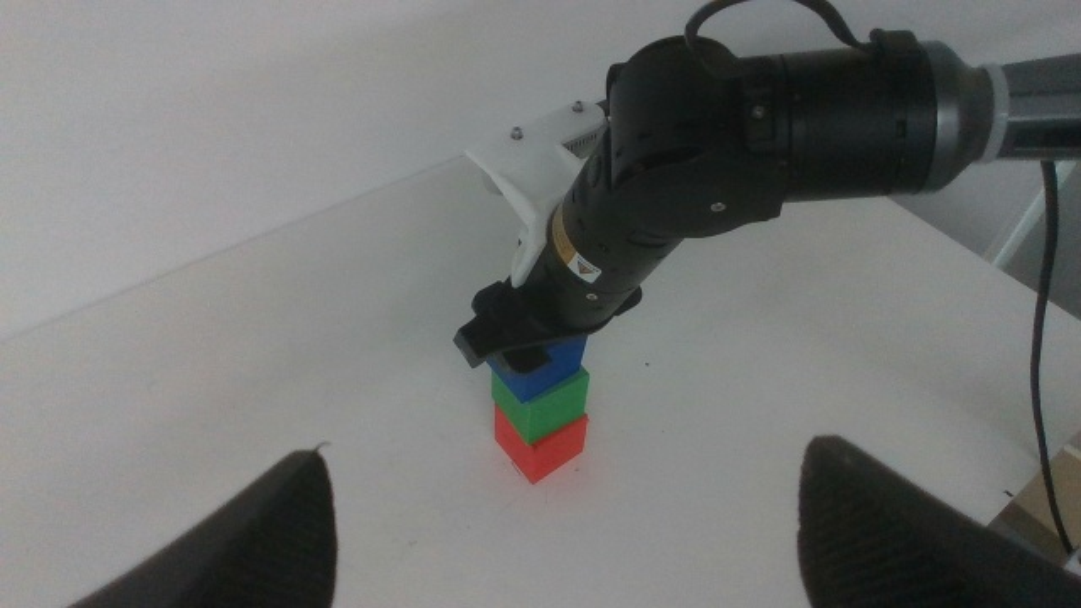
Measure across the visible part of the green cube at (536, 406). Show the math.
True span ~ 6.2 cm
Opposite edges: (500, 409), (586, 404)
Span in the image = sqrt((586 - 500)**2 + (409 - 404)**2) = 86 px
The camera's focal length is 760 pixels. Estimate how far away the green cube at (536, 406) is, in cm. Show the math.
Distance from the camera = focal length * true span / span in the image = 760 * 6.2 / 86 = 54.8 cm
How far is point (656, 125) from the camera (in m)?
0.281
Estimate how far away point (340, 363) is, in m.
0.662
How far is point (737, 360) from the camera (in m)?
0.668
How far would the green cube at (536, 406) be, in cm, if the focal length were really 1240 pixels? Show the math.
Distance from the camera = focal length * true span / span in the image = 1240 * 6.2 / 86 = 89.4 cm
